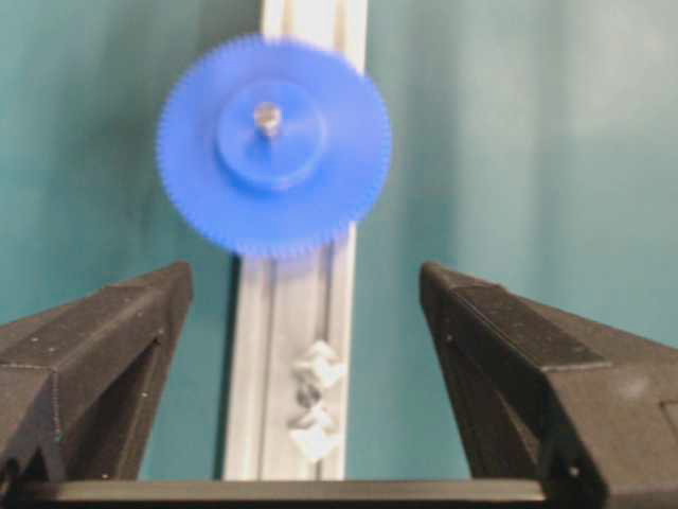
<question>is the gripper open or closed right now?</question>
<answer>The gripper is open.</answer>
<question>How far back from the lens is the surface at (x=277, y=326)?</question>
<answer>roughly 35.9 centimetres</answer>
<question>Could you estimate how far the surface at (x=164, y=39) is from the camera?</question>
<answer>roughly 42.9 centimetres</answer>
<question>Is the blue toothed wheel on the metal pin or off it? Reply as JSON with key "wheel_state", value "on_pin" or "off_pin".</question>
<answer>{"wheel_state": "on_pin"}</answer>
<question>Next, the distance between the surface at (x=277, y=326) and the gear at (x=318, y=181).</question>
<answer>roughly 8.0 centimetres</answer>
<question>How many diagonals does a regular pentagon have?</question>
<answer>Five diagonals</answer>
<question>How much distance separates the camera from the gear at (x=318, y=181)?</question>
<answer>roughly 34.6 centimetres</answer>
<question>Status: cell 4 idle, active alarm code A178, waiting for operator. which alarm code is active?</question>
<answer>A178</answer>
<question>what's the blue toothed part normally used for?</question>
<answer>It's used to pass rotation and torque to another toothed part.</answer>
